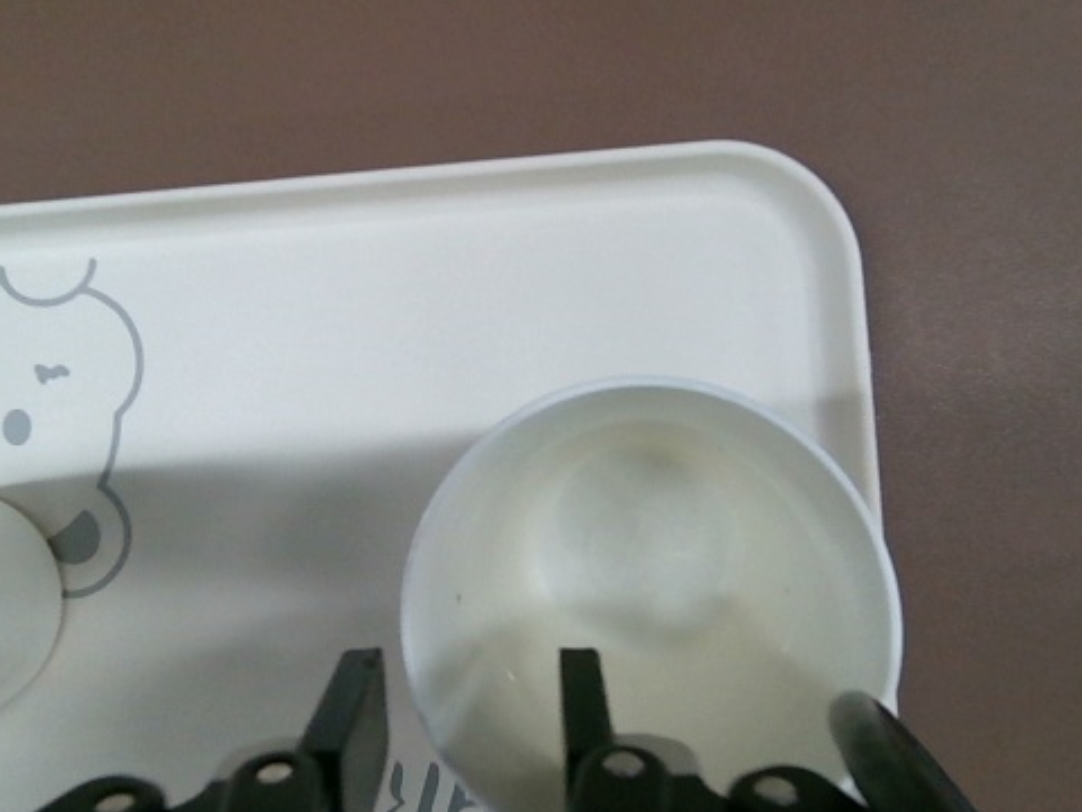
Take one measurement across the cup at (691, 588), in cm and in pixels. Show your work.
True size: about 7.9 cm
Edge pixels: (403, 653), (883, 545)
Size in pixels = sqrt((883 - 403)^2 + (653 - 545)^2) = 492 px
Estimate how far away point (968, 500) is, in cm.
21.2
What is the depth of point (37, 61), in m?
0.24
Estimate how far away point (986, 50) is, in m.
0.22
